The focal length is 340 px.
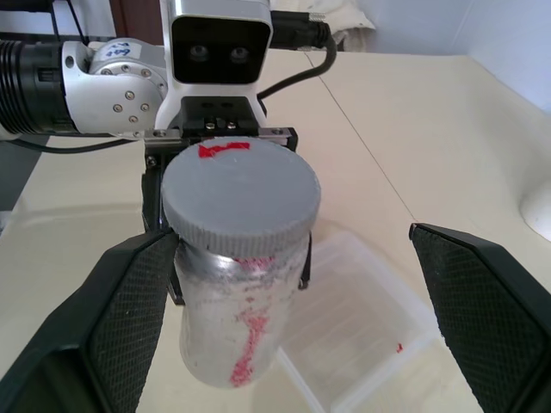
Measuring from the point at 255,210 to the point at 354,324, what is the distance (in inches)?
9.15

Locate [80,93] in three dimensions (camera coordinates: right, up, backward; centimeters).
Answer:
(-11.6, 6.6, -20.4)

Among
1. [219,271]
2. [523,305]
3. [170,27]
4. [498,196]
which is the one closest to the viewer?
[523,305]

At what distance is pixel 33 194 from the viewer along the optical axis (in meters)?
0.34

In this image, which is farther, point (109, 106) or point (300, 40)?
point (109, 106)

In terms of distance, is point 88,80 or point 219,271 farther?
point 88,80

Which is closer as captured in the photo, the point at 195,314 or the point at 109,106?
the point at 195,314

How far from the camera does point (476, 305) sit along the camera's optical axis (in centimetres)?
7.2

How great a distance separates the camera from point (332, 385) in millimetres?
252

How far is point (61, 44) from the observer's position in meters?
0.21

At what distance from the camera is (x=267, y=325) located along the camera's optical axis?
0.384 feet

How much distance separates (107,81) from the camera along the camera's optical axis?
8.07 inches

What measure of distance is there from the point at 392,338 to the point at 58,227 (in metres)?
0.32

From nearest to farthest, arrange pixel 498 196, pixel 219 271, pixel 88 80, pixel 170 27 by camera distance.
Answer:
pixel 219 271 → pixel 170 27 → pixel 88 80 → pixel 498 196

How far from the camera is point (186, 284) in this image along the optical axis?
0.361 feet

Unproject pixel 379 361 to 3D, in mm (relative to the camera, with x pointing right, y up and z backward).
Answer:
(86, -127, -268)

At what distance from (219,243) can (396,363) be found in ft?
0.80

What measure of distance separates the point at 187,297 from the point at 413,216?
1.112 ft

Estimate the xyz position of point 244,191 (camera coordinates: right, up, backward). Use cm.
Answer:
(-0.8, 0.3, -9.8)

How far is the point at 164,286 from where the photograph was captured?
87 millimetres

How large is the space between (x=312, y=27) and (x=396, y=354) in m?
0.25

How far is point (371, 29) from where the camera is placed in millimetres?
1112

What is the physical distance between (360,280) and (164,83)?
0.774ft
